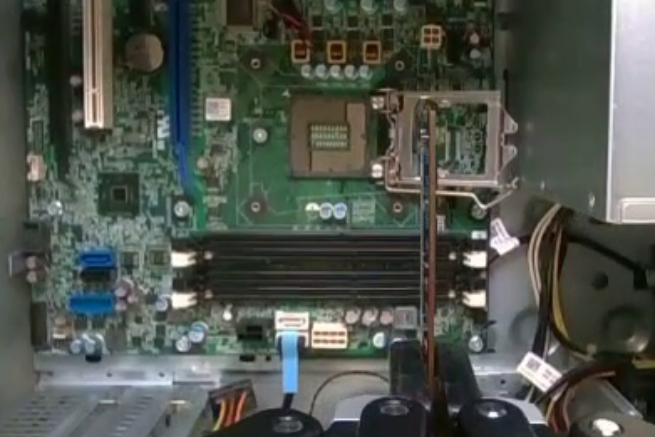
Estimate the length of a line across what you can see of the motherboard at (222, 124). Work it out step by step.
Real span ≈ 24.7 cm
Edges: (28, 122), (511, 127)
Apparent span = √((511 - 28)² + (127 - 122)²) = 483 px
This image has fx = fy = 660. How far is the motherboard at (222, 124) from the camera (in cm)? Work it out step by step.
Distance from the camera = focal length · real span / apparent span = 660 · 24.7 / 483 = 33.8 cm
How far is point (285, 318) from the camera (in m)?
0.35
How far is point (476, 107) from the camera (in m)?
0.35
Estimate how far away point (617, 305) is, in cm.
36.9
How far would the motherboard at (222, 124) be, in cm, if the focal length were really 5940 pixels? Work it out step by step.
Distance from the camera = focal length · real span / apparent span = 5940 · 24.7 / 483 = 303.8 cm
